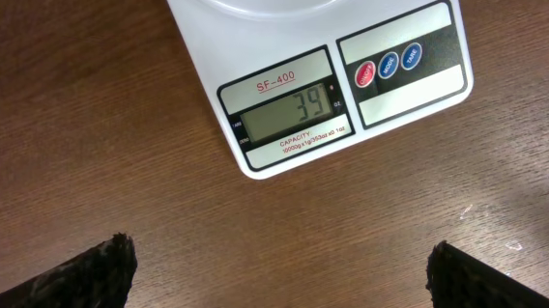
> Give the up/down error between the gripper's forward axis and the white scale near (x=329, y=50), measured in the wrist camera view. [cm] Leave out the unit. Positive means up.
+4.3
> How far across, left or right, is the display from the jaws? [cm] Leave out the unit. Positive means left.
-1.0
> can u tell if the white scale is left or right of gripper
right
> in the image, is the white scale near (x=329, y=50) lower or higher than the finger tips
higher
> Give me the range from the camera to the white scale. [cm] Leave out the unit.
17.9
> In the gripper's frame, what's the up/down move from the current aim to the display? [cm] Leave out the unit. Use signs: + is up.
+1.2
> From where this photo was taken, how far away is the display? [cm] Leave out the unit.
18.6
